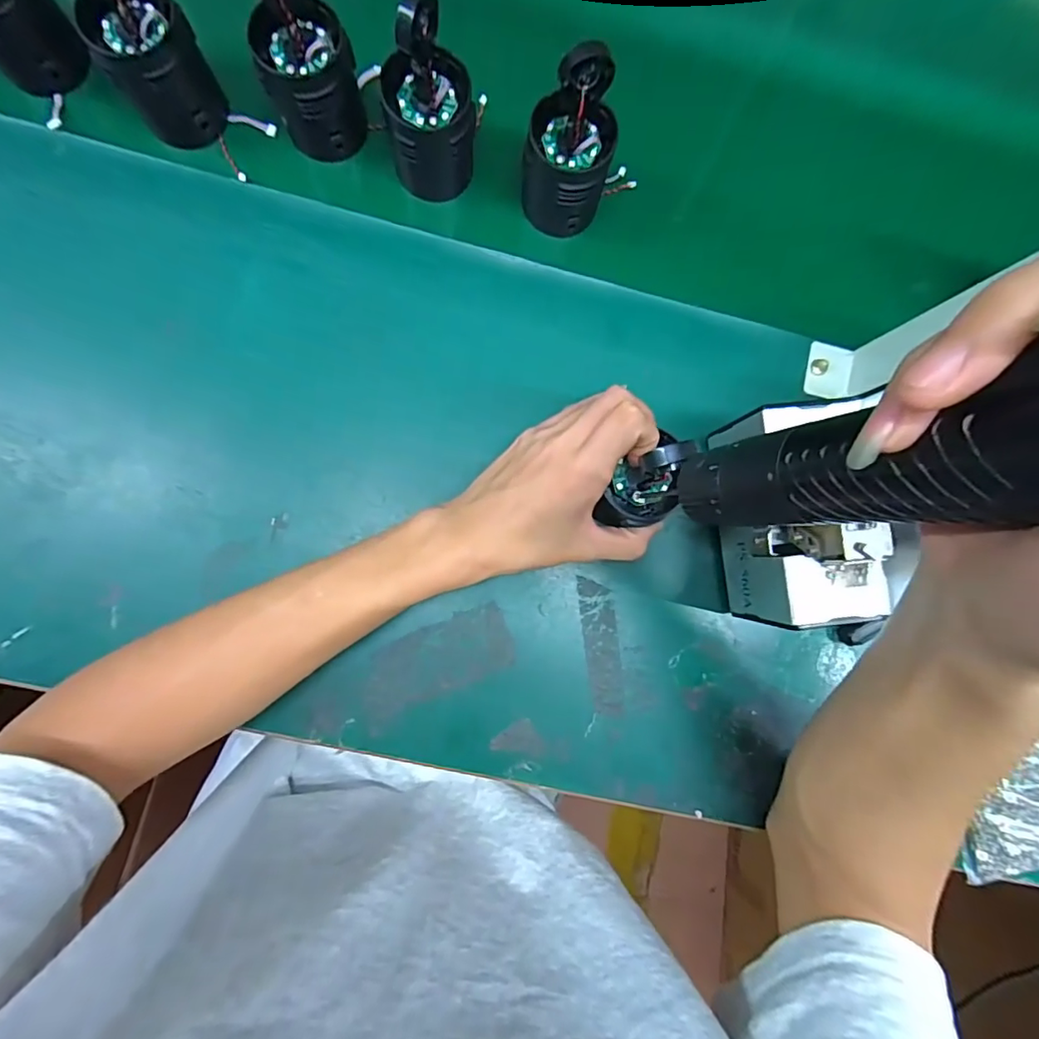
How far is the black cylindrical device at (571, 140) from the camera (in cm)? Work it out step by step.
Endpoints: (561, 60), (588, 225)
True size: about 10.2 cm
Size in pixels = sqrt((588 - 561)^2 + (225 - 60)^2) = 167 px
Focal length: about 530 px
Depth = focal length * true size / size in pixels = 530 * 10.2 / 167 = 32.4 cm
